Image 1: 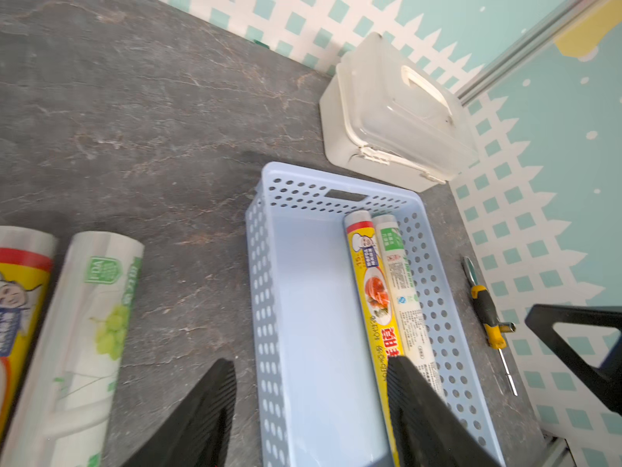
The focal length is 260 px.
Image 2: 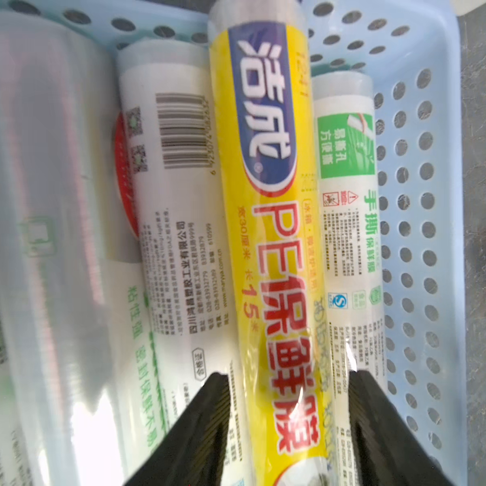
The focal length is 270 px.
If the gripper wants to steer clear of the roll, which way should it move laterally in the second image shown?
Right.
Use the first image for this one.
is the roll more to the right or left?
Left.
